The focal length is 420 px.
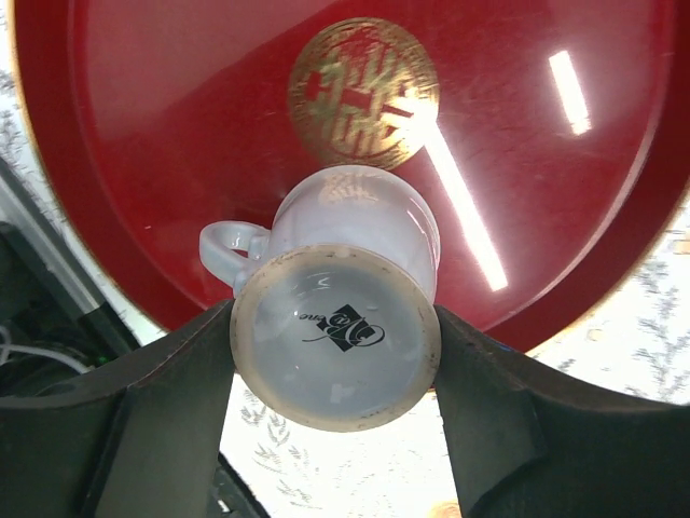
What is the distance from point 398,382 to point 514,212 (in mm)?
127

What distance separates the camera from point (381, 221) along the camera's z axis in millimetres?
143

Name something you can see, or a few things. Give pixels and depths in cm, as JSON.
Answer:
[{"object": "gold emblem", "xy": [362, 92], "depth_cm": 20.0}, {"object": "handle", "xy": [221, 245], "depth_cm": 17.8}, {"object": "mug", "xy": [357, 221], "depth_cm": 13.9}, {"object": "red plate", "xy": [130, 131], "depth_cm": 21.2}]

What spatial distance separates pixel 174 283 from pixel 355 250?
0.502ft

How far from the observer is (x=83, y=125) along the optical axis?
8.24 inches

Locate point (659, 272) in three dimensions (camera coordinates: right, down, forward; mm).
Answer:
(174, 5, 225)

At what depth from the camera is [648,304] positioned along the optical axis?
0.232 metres

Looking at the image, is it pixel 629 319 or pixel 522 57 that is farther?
pixel 629 319

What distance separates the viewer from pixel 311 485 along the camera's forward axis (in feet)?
0.933

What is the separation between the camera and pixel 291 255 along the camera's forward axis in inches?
4.63

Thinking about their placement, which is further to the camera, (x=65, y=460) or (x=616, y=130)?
(x=616, y=130)

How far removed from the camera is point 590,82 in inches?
7.54

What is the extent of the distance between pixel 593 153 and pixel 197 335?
0.197 m

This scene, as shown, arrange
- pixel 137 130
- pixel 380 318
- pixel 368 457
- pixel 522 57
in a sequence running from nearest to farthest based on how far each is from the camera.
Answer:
pixel 380 318, pixel 522 57, pixel 137 130, pixel 368 457

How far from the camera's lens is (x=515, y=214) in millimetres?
213

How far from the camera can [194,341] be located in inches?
4.14

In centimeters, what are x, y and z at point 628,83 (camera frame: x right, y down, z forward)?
(13.3, -8.1, 19.0)

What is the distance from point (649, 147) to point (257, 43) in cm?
19.0
